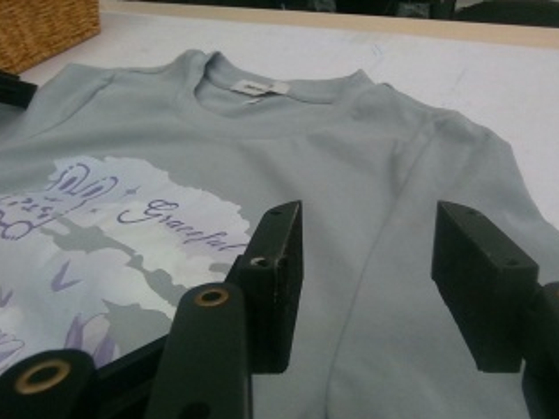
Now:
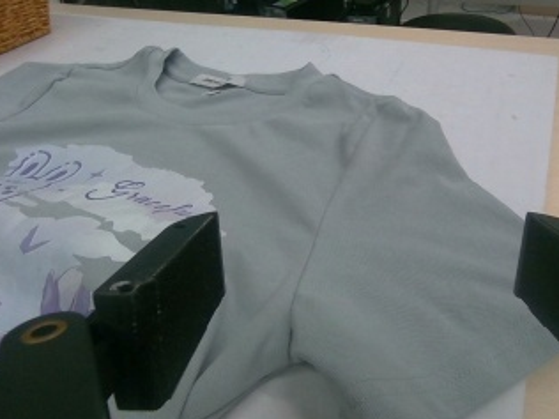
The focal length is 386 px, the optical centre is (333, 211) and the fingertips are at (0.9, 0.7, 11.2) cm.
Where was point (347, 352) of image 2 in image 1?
out of view
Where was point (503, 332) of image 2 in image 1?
out of view
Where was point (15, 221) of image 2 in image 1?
[48, 254]
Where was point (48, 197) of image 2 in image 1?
[81, 220]
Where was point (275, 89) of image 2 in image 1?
[320, 97]
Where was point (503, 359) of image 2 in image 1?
out of view
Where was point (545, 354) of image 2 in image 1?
out of view
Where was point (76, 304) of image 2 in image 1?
[98, 356]
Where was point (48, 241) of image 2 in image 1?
[78, 281]
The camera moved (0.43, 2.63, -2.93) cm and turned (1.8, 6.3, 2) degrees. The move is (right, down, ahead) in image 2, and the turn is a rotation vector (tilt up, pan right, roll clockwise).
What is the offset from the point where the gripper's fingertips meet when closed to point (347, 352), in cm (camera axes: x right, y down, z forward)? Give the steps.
Match in image 1: out of view, so can't triangulate
Estimated depth ≈ 15.8 cm
Right of the camera = (x − centre x) × depth ÷ focal length = (347 − 333) × 15.8 ÷ 386 = 0.6 cm
Down from the camera = (y − centre y) × depth ÷ focal length = (352 − 211) × 15.8 ÷ 386 = 5.8 cm
From the fingertips = (right, down, depth) − fingertips = (0.6, 5.8, 15.8) − (0.9, 0.7, 11.2) = (-0.3, 5.1, 4.6) cm
Is that point where the fingertips would close? no
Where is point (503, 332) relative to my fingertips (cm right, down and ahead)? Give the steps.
Match in image 1: out of view, so can't triangulate
Estimated depth ≈ 15.9 cm
Right of the camera = (x − centre x) × depth ÷ focal length = (503 − 333) × 15.9 ÷ 386 = 7.0 cm
Down from the camera = (y − centre y) × depth ÷ focal length = (332 − 211) × 15.9 ÷ 386 = 5.0 cm
From the fingertips = (right, down, depth) − fingertips = (7.0, 5.0, 15.9) − (0.9, 0.7, 11.2) = (6.1, 4.3, 4.7) cm
Is that point where the fingertips would close? no
